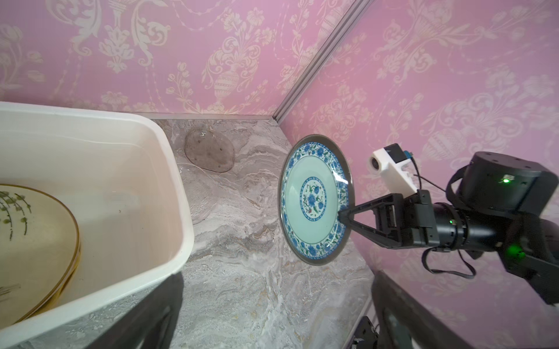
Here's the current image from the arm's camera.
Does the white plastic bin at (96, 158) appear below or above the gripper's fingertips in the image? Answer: In the image, the white plastic bin at (96, 158) is above the gripper's fingertips.
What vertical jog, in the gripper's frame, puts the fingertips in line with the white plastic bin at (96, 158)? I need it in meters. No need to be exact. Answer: Move 0.04m down.
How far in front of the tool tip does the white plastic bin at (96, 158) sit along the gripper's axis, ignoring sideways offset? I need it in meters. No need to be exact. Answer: 0.23m more.
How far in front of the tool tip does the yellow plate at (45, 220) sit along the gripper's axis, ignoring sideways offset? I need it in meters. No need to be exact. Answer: 0.16m more.
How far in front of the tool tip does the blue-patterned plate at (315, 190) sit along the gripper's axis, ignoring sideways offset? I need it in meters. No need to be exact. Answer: 0.19m more.
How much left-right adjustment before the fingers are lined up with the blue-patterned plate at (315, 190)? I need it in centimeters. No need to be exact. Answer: 6cm right, roughly.
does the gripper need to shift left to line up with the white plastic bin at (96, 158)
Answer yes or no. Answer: yes
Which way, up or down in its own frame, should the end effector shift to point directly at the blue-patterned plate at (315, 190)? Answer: Move the gripper down.
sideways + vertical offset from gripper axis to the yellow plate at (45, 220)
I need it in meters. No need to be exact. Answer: It's 0.32m left and 0.09m down.
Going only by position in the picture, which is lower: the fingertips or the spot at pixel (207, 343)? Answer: The spot at pixel (207, 343) is lower in the picture.
